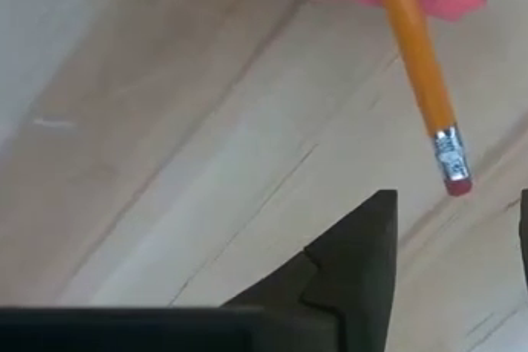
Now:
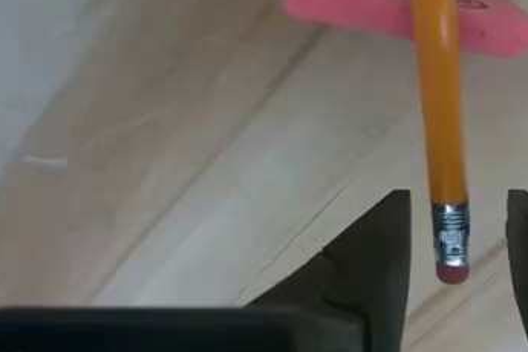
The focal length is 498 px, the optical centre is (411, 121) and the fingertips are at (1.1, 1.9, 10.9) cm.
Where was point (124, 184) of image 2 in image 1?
[125, 142]
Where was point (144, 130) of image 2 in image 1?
[144, 92]
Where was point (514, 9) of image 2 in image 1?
out of view
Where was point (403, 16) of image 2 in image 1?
out of view
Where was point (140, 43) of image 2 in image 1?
[139, 16]
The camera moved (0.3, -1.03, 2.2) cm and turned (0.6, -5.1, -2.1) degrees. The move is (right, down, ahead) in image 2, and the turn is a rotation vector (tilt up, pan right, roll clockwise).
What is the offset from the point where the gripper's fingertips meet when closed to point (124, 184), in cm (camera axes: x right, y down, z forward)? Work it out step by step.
Match in image 1: (125, 142)
Lens distortion: small
Corrected for the turn = (125, 142) rotated by (-0.6, 5.1, 2.1) degrees = (180, 137)
Shift in x = 180 - 124 = 56 px
Pixels from centre = 180 - 411 = -231 px
Depth = (focal length * move right - pixels from centre * move ahead) / shift = (498 * 0.3 - (-231) * 2.2) / 56 = (149.4 - (-508.2)) / 56 = 657.6 / 56 = 11.7 cm
Right of the camera = (x - centre x) * depth / focal length = (124 - 411) * 11.7 / 498 = -6.7 cm
Down from the camera = (y - centre y) * depth / focal length = (184 - 121) * 11.7 / 498 = 1.5 cm
From the fingertips = (right, down, depth) - fingertips = (-6.7, 1.5, 11.7) - (1.1, 1.9, 10.9) = (-7.8, -0.4, 0.8) cm
Would the fingertips close on that exact spot? no
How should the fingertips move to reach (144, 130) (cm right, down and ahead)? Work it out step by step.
Match in image 1: (144, 92)
Lens distortion: small
Corrected for the turn = (144, 92) rotated by (-0.6, 5.1, 2.1) degrees = (200, 90)
Shift in x = 200 - 144 = 56 px
Pixels from centre = 200 - 411 = -211 px
Depth = (focal length * move right - pixels from centre * move ahead) / shift = (498 * 0.3 - (-211) * 2.2) / 56 = (149.4 - (-464.2)) / 56 = 613.6 / 56 = 11.0 cm
Right of the camera = (x - centre x) * depth / focal length = (144 - 411) * 11.0 / 498 = -5.9 cm
Down from the camera = (y - centre y) * depth / focal length = (130 - 121) * 11.0 / 498 = 0.2 cm
From the fingertips = (right, down, depth) - fingertips = (-5.9, 0.2, 11.0) - (1.1, 1.9, 10.9) = (-7.0, -1.7, 0.1) cm
Would the fingertips close on that exact spot? no
